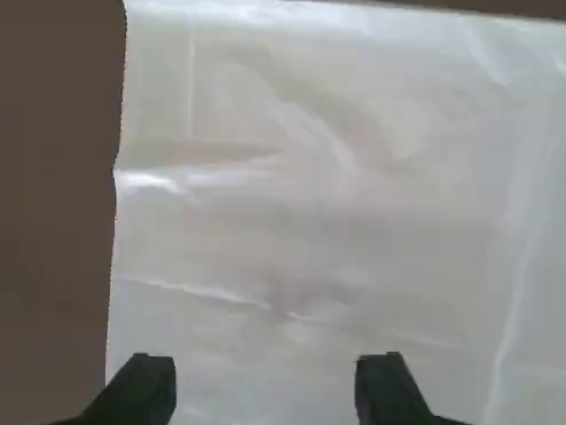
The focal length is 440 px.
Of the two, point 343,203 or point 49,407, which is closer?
point 343,203

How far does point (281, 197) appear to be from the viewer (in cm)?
49.6

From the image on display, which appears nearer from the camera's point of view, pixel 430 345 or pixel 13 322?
pixel 430 345

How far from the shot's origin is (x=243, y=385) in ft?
1.757

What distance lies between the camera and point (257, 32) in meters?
0.474

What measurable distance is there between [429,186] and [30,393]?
560 mm

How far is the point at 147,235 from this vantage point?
522 mm

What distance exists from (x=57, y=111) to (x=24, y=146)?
0.059 m

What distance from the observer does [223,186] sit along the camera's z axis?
0.502 m

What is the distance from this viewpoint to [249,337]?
1.724 ft

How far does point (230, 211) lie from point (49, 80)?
0.831 ft

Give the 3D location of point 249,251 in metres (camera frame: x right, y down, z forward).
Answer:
(-0.038, 0.045, 0.510)

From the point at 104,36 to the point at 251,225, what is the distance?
0.264m

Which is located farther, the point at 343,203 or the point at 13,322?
the point at 13,322

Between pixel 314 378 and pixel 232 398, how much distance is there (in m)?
0.106

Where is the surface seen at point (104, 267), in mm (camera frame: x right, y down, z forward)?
(-213, 66, 535)

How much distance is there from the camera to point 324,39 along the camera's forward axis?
0.467 meters

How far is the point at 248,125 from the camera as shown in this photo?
0.489m

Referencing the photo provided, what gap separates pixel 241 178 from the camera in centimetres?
49.8

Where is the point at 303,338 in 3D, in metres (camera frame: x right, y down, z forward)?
(0.024, 0.148, 0.517)

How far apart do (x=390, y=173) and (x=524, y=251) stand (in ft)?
0.557
